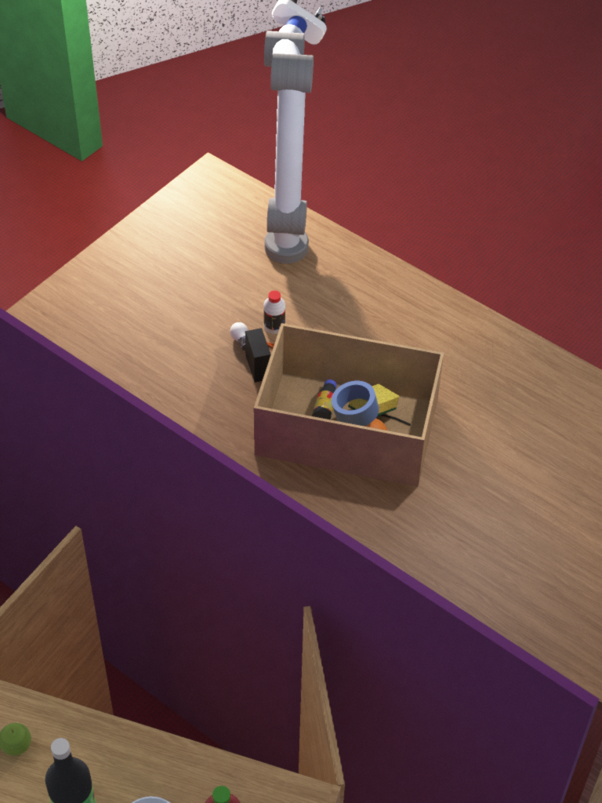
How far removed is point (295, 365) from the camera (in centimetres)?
348.2

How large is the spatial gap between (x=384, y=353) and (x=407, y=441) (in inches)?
10.74

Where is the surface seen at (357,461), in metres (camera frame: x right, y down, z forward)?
(0.125, 0.134, 3.291)

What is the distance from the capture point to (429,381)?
3418 millimetres

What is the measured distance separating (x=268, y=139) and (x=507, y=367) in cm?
212.3

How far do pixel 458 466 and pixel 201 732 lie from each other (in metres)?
1.076

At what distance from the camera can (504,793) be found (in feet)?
9.664

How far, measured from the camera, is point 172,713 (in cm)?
389.1

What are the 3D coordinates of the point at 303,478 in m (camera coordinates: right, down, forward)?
(0.006, 0.174, 3.320)

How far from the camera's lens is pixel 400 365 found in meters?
3.399

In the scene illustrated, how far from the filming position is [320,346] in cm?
341.1

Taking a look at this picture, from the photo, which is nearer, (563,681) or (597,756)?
(563,681)

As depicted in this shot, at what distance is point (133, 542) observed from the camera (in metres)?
3.367

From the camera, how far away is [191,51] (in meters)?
5.690

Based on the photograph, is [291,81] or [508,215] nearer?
[291,81]

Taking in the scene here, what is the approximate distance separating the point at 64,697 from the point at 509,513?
1096 millimetres

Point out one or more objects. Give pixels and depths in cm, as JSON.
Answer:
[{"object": "box", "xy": [257, 353], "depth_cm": 343.9}, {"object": "bulb", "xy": [239, 333], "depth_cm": 355.0}]

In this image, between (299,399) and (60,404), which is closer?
(60,404)
